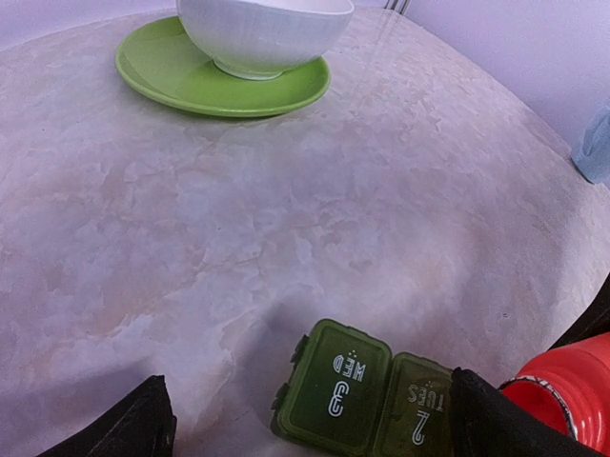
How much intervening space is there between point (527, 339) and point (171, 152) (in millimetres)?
221

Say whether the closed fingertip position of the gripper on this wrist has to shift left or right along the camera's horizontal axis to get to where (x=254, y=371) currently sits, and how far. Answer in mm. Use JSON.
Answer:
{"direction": "left", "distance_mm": 20}

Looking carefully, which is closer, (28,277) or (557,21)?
(28,277)

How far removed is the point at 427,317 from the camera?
147mm

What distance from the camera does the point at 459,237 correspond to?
0.187 metres

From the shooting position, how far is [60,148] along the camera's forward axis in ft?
0.465

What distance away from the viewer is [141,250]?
0.126 meters

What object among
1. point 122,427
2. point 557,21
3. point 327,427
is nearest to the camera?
point 122,427

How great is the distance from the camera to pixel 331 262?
150 millimetres

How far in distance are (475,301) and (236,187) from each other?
0.137 m

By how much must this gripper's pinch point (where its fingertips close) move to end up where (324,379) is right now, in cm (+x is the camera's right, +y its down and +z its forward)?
(0.4, -0.6, -0.1)

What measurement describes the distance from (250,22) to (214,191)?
0.303 ft

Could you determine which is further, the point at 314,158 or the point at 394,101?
the point at 394,101

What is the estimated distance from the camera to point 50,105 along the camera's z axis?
0.515 ft

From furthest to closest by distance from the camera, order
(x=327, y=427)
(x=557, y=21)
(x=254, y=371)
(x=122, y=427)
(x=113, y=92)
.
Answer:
1. (x=557, y=21)
2. (x=113, y=92)
3. (x=254, y=371)
4. (x=327, y=427)
5. (x=122, y=427)

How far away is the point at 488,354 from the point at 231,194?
0.150 m

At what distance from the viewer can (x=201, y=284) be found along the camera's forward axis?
126 millimetres

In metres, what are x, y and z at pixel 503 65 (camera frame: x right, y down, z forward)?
(0.366, -0.304, 0.498)

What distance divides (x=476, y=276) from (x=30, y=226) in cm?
22.6

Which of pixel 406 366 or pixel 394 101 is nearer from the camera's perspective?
pixel 406 366

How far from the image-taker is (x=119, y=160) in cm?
14.9

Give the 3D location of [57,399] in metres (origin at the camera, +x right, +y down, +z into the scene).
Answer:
(-0.085, 0.058, 0.082)

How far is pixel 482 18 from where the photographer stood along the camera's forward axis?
18.88 inches

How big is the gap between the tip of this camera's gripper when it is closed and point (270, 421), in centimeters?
2.2

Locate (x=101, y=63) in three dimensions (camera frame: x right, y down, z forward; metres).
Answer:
(-0.149, -0.121, 0.193)

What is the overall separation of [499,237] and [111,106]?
0.859 feet

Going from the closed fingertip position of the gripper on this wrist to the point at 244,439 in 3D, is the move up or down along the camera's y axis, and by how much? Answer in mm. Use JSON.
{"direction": "down", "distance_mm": 20}
